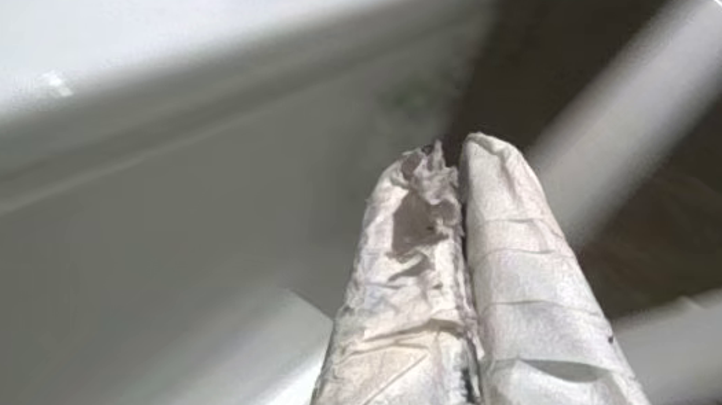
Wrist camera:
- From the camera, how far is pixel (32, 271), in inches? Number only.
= 11.9
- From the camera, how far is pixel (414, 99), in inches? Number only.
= 18.8
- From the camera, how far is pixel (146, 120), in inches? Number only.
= 12.3
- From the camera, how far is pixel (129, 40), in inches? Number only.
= 11.9
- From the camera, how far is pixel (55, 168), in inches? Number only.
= 11.3
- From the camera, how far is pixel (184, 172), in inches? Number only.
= 13.5
